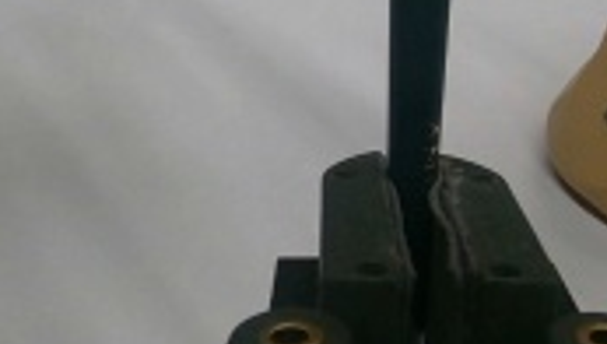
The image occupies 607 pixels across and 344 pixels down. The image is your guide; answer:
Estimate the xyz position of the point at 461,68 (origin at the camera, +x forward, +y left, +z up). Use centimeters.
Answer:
(27.2, -5.7, 3.7)

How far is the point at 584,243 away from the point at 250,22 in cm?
14.3

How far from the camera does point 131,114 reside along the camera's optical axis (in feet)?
0.771

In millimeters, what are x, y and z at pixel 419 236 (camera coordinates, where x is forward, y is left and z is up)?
(89, -14, -8)

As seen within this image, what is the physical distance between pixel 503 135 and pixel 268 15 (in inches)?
3.92

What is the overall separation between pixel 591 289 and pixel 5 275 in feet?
0.480

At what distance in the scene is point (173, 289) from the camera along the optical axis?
18.5 cm

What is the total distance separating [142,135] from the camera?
9.01 inches

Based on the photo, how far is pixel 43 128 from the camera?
8.93 inches

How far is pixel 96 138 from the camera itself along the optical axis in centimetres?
22.5

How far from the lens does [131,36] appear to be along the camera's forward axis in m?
0.267

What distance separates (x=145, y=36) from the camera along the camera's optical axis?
10.56 inches

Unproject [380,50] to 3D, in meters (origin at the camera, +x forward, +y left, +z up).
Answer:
(0.275, -0.028, 0.043)

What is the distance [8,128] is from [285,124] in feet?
0.264

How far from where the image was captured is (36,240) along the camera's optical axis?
194mm

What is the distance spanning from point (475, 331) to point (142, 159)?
0.529 feet

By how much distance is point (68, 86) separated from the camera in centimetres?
24.3
